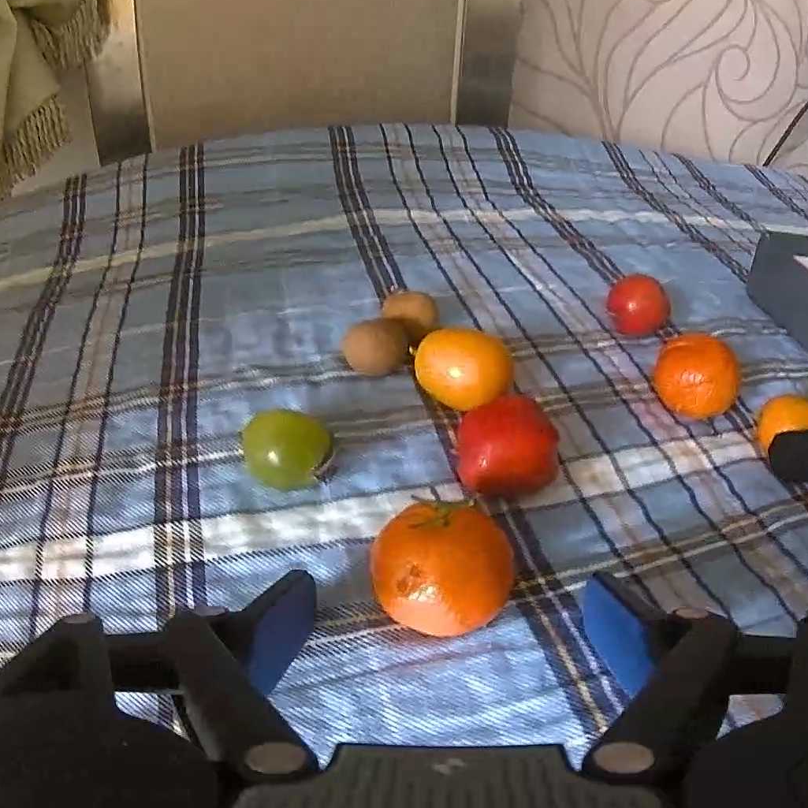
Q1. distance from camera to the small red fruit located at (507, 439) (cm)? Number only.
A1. 18.6

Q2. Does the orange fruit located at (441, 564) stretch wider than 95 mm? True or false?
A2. false

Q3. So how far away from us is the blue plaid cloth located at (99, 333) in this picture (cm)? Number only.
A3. 25.3

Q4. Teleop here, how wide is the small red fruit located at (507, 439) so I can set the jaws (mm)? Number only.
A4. 32

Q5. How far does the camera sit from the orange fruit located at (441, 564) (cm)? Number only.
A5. 14.7

